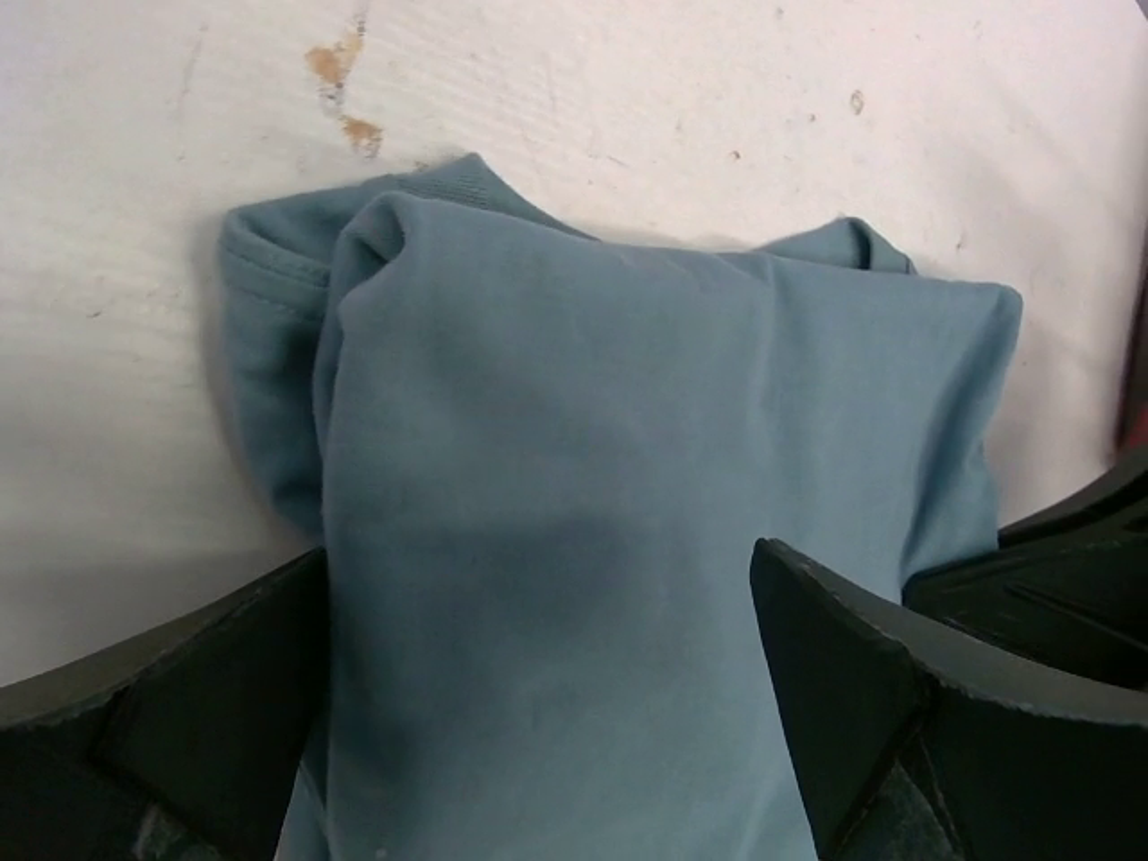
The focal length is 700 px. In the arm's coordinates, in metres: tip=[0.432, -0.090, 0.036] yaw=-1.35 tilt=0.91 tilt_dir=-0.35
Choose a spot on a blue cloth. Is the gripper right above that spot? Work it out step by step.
Blue cloth: at (540, 431)
Going straight down, the gripper lands at: (522, 541)
Gap right in the image ~ 0.005 m
Gap up in the image ~ 0.024 m
Image right, in the arm's axes = (cos(yaw), sin(yaw)) = (cos(-1.35), sin(-1.35)) = (0.219, -0.976)
Image up, in the arm's axes = (-sin(yaw), cos(yaw)) = (0.976, 0.219)
Move = gap right * image right + gap up * image up = 0.005 * (0.219, -0.976) + 0.024 * (0.976, 0.219) = (0.025, 0.000) m
Goal = tip + move = (0.432, -0.090) + (0.025, 0.000) = (0.457, -0.090) m
Length of the move = sqrt(0.025**2 + 0.000**2) = 0.025 m
Lined up (within 0.02 m)? 0.025 >= 0.02, so no
